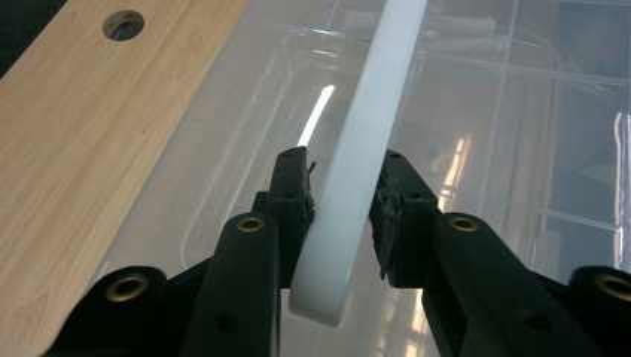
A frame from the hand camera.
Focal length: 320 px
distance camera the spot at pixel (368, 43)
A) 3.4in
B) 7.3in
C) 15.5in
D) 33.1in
C) 15.5in
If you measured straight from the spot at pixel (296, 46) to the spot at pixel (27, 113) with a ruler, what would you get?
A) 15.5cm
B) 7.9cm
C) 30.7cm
C) 30.7cm
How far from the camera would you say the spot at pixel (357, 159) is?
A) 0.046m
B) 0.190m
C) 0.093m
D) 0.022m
C) 0.093m
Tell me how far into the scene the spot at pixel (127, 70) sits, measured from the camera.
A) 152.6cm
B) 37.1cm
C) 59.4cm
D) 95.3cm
B) 37.1cm
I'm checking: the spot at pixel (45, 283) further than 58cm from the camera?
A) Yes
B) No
B) No
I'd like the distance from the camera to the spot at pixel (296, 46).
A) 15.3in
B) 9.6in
A) 15.3in
